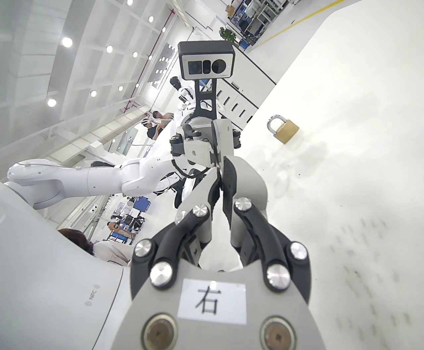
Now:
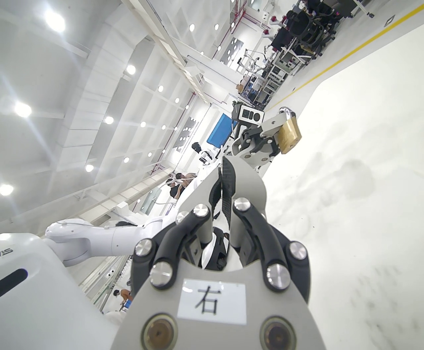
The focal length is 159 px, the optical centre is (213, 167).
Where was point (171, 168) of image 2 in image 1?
[147, 106]
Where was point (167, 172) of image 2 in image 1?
[143, 110]
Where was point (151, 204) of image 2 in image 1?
[128, 144]
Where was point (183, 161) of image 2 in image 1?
[161, 99]
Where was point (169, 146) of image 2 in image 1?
[143, 80]
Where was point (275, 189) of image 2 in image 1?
[259, 133]
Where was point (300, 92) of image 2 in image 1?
[299, 27]
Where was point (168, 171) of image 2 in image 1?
[144, 109]
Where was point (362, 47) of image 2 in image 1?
out of view
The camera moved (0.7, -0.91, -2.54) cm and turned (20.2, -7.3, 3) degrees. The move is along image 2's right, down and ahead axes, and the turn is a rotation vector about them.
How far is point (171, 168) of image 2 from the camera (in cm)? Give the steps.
Same point in image 1: (147, 106)
Lens distortion: small
Without the rotation = (147, 106) rotated by (-20.2, 7.3, -3) degrees = (172, 169)
Parallax in x = 172 - 171 = 1 px, too small to triangulate
Estimated depth ≈ 672.8 cm
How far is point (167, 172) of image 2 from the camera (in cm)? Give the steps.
Same point in image 1: (143, 110)
Lens distortion: small
Without the rotation = (143, 110) rotated by (-20.2, 7.3, -3) degrees = (168, 172)
Parallax in x = 168 - 167 = 1 px, too small to triangulate
Estimated depth ≈ 674.2 cm
